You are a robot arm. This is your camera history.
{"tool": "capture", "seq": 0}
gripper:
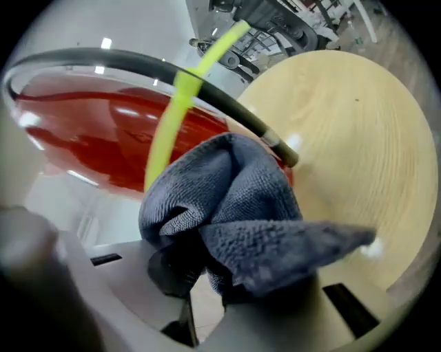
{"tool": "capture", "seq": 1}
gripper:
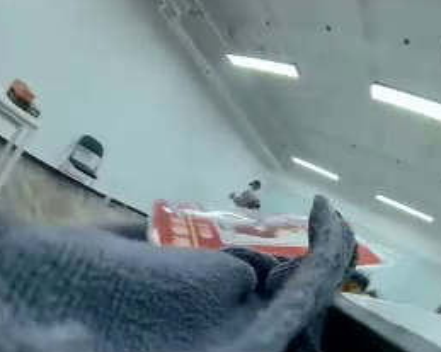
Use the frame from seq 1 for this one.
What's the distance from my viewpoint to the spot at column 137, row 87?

4.30 metres

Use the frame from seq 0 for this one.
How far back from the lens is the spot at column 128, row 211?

3.05 metres

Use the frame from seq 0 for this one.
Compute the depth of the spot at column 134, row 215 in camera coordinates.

3.13 metres

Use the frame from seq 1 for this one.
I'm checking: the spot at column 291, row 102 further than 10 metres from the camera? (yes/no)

No

